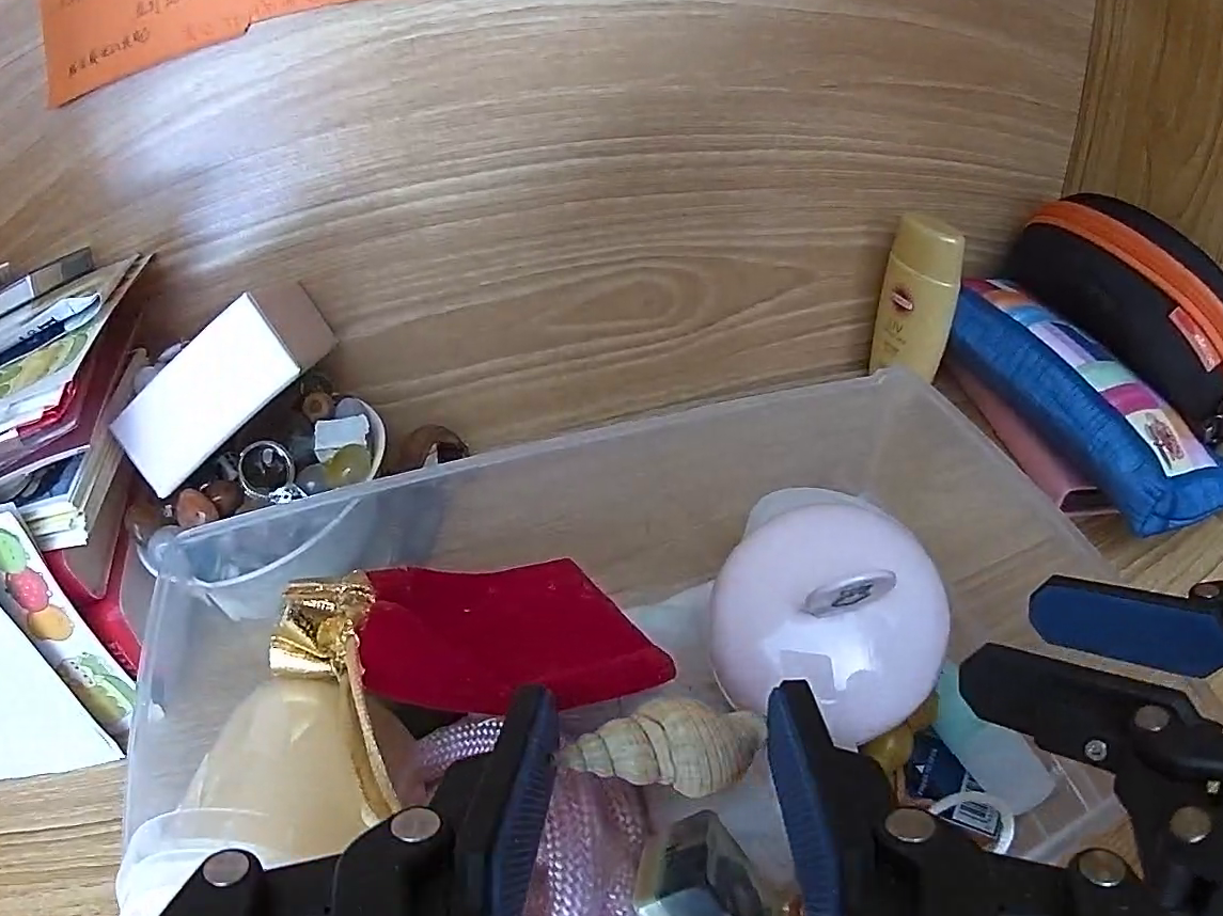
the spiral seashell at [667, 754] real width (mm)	19
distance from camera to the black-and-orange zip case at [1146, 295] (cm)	24.1
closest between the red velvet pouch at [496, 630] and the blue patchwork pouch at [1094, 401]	red velvet pouch
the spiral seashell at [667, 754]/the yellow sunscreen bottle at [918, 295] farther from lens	yellow sunscreen bottle
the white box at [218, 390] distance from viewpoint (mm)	171
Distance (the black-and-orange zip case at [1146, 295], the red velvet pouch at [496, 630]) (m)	0.321
